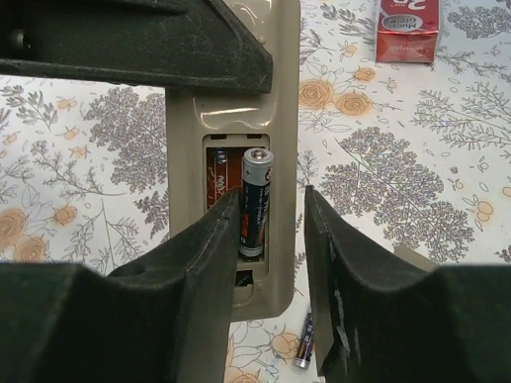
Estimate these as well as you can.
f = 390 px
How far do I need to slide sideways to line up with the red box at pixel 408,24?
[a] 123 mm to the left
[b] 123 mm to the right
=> b
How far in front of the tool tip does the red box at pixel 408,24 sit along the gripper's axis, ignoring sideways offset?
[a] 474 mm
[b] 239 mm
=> b
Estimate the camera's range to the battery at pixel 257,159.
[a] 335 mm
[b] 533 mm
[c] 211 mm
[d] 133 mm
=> d
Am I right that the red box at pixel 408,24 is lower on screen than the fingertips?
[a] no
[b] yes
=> a
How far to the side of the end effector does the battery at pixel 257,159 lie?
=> 5 mm to the left.
